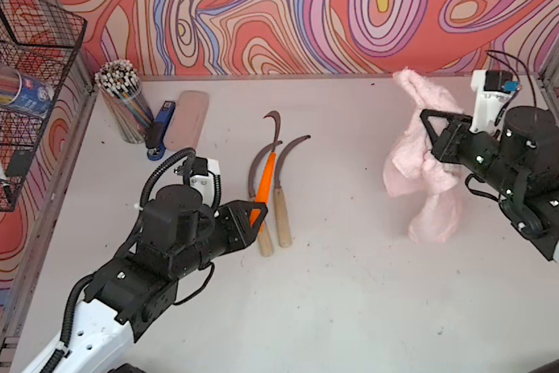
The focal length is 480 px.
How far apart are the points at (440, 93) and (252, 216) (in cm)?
35.2
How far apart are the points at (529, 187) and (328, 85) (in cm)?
71.1
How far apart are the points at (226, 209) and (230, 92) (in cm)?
61.1
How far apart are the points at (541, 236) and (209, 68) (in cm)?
89.3
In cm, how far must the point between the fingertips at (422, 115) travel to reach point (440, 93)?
4.5
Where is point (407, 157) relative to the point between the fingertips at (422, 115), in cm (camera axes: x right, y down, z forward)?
-3.1, 6.4, -3.0
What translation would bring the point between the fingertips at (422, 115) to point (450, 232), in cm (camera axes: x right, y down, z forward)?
5.4, 19.2, 3.1
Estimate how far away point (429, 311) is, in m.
0.86
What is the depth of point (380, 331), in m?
0.84
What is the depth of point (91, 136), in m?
1.12
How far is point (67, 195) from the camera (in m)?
1.02
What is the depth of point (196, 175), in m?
0.69
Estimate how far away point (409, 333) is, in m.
0.84
